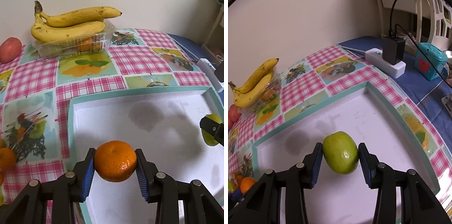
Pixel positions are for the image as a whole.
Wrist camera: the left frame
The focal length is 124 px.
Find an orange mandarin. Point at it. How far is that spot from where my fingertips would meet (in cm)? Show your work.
Where the fingertips would meet: at (113, 150), depth ~ 13.1 cm
Orange mandarin: at (115, 161), depth ~ 9.4 cm
Forward = object depth - fingertip depth = 9.4 - 13.1 = -3.7 cm
Right of the fingertips ~ 0.2 cm
Down from the fingertips ~ -0.1 cm
Distance = sqrt(forward**2 + right**2 + down**2) = sqrt((-3.7)**2 + 0.2**2 + (-0.1)**2) = 3.7 cm
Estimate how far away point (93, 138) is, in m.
0.17
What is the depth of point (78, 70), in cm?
22.1
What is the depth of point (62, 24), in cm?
20.0
